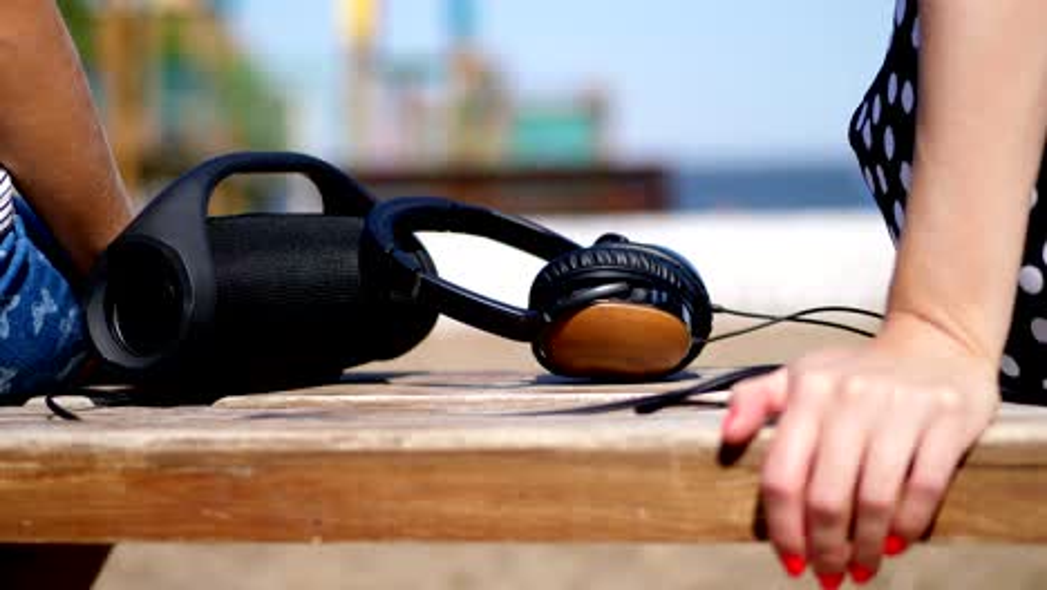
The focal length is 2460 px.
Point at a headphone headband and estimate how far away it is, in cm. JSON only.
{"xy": [464, 222], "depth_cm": 137.4}
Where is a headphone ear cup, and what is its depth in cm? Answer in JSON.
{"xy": [620, 318], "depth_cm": 120.9}
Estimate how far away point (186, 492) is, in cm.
96.1
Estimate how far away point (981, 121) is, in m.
0.95
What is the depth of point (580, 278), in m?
1.21
